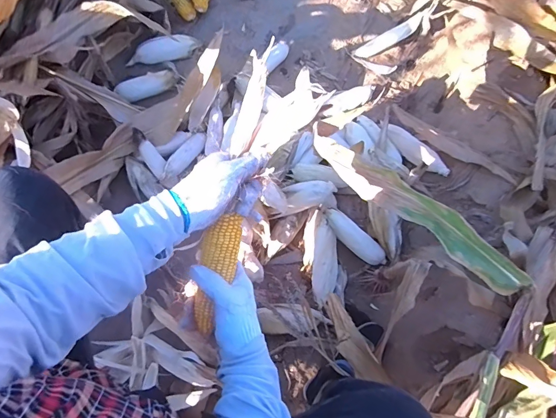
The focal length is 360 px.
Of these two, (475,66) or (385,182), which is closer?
(385,182)

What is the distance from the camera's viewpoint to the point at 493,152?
995 mm

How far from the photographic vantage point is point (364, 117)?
3.573 feet

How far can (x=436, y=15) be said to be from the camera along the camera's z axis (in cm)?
123.7

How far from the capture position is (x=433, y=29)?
1.24m

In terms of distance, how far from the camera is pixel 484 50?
1.14m

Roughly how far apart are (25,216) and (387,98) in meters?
1.04

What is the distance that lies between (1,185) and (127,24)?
82.8 cm

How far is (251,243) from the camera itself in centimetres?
91.2

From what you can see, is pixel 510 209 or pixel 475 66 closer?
pixel 510 209

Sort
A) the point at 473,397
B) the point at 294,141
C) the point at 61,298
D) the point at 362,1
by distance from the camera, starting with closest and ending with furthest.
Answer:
the point at 61,298 < the point at 473,397 < the point at 294,141 < the point at 362,1

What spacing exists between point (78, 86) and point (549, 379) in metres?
1.19

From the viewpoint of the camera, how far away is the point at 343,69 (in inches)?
47.62

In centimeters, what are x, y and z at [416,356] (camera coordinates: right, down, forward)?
(32.2, 34.7, 83.5)

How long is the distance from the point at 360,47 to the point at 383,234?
2.215 ft

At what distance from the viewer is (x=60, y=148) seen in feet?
3.01

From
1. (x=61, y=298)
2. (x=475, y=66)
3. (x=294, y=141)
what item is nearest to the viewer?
(x=61, y=298)

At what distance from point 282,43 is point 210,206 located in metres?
0.94

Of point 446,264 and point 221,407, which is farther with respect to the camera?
point 446,264

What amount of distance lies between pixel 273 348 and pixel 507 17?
3.762ft

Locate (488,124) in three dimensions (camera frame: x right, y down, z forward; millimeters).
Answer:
(593, -236, 1048)

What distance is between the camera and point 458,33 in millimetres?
1219

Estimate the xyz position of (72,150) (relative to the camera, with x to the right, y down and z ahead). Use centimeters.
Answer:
(-55.2, -15.4, 95.0)
